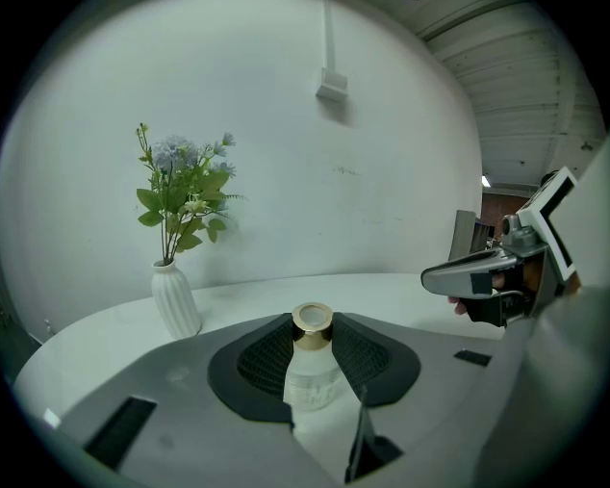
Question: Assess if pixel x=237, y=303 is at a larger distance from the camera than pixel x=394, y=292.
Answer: No

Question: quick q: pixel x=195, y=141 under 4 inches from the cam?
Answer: No

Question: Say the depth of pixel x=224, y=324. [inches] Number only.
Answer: 8.4

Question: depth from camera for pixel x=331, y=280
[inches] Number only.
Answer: 15.3

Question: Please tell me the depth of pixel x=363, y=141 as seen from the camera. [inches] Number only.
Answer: 14.8

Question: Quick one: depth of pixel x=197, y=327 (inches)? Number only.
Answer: 7.3

